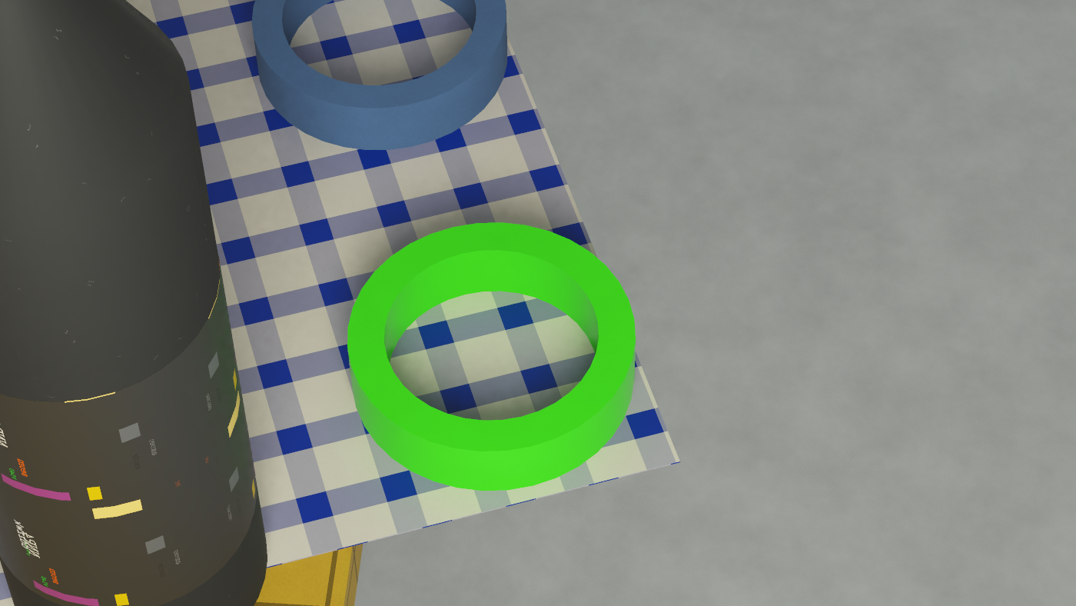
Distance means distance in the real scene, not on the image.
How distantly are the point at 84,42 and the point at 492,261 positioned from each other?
299mm

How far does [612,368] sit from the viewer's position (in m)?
0.92

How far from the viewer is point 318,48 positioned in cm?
105.4

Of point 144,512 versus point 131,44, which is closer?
point 131,44

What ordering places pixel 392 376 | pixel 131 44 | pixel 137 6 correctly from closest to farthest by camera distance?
pixel 131 44
pixel 392 376
pixel 137 6

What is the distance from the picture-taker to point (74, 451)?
2.543 feet

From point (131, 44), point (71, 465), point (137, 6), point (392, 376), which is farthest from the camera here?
point (137, 6)

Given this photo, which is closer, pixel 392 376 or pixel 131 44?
pixel 131 44

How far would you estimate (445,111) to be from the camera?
39.94 inches

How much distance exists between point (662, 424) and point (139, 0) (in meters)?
0.30

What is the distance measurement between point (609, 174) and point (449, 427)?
52.16 inches

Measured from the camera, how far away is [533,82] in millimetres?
2288

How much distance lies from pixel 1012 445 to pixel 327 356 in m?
1.18

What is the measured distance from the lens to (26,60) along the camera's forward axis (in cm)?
67.8

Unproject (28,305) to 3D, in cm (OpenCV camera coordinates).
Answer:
(-13.9, 0.1, 72.1)

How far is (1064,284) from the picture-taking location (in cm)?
214.4

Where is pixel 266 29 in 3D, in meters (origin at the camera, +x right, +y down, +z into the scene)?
(-0.106, -0.106, 1.028)

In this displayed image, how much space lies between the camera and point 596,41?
7.606 ft

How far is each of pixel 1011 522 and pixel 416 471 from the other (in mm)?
1155

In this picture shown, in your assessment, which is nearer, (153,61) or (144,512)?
(153,61)

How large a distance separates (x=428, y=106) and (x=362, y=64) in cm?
5.4

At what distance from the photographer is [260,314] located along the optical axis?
3.186ft

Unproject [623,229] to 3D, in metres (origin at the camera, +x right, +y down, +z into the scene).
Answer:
(0.071, -0.061, 2.185)
